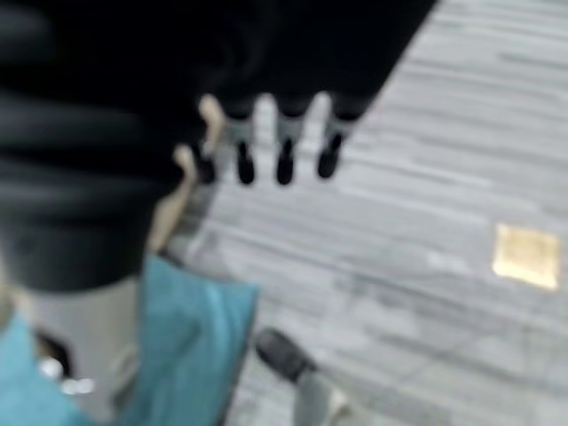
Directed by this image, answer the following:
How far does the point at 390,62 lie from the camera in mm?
79

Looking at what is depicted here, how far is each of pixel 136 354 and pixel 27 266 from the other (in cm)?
7.3

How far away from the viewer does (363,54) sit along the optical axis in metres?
0.075

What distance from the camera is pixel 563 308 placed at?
0.508m

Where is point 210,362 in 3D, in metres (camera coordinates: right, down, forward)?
(-0.090, 0.206, 0.425)

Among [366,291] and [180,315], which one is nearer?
[180,315]

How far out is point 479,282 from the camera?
21.06 inches

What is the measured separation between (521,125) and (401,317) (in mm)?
530

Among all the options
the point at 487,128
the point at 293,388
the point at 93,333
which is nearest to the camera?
the point at 93,333

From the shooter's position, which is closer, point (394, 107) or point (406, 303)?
point (406, 303)

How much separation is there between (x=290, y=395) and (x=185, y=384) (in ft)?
0.669

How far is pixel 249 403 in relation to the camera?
1.613 feet

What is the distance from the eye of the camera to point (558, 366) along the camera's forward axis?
1.566 ft

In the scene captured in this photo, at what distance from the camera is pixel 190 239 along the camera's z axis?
0.627 m

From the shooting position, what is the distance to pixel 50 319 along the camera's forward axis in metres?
0.102

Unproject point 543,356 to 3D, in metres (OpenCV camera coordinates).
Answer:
(0.479, 0.228, 0.485)

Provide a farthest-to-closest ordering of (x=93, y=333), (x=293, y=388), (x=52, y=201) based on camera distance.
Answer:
(x=293, y=388), (x=93, y=333), (x=52, y=201)

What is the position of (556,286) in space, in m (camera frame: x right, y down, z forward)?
(0.536, 0.112, 0.521)

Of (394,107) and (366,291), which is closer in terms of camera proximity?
(366,291)

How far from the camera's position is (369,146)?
662 millimetres

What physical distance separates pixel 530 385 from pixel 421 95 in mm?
641

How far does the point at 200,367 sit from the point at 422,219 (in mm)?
505

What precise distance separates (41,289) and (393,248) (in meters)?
0.579
